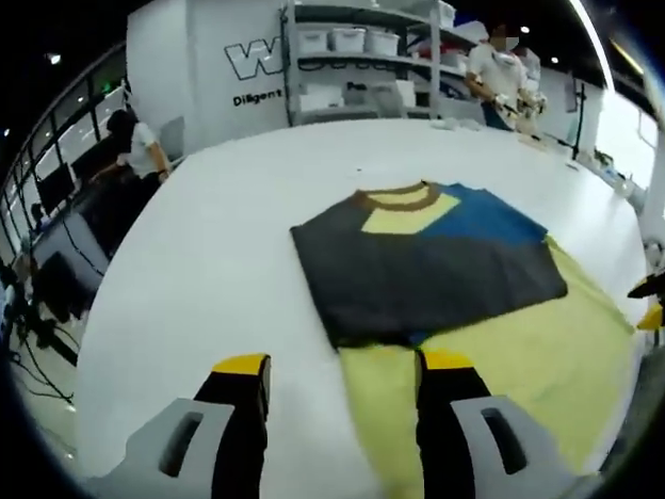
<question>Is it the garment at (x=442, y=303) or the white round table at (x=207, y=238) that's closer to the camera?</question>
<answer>Of the garment at (x=442, y=303) and the white round table at (x=207, y=238), the camera is closer to the garment.</answer>
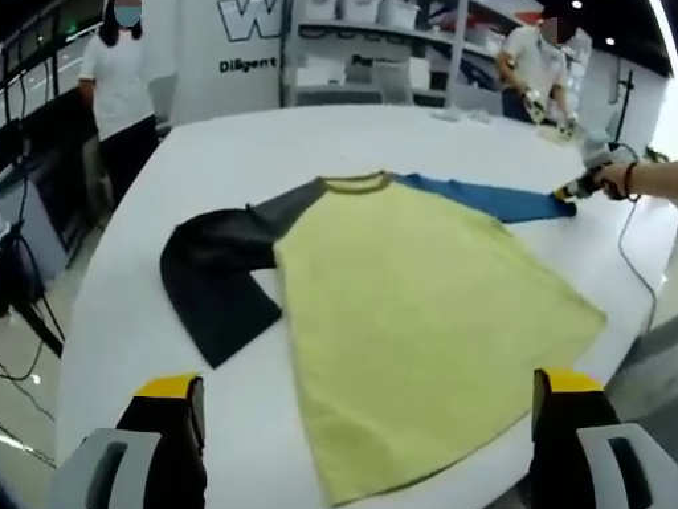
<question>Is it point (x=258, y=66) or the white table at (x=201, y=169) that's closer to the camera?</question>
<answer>Of point (x=258, y=66) and the white table at (x=201, y=169), the camera is closer to the white table at (x=201, y=169).</answer>
